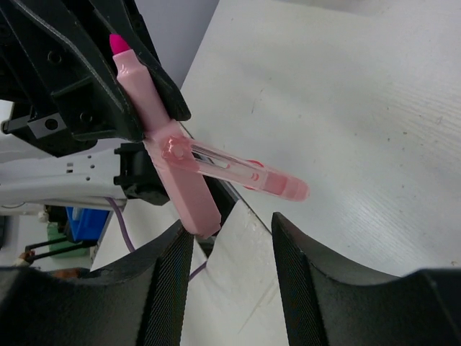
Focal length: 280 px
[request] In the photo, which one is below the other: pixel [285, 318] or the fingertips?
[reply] pixel [285, 318]
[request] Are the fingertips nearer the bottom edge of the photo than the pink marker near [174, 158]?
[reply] yes
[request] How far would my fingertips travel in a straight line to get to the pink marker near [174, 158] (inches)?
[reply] 2.4
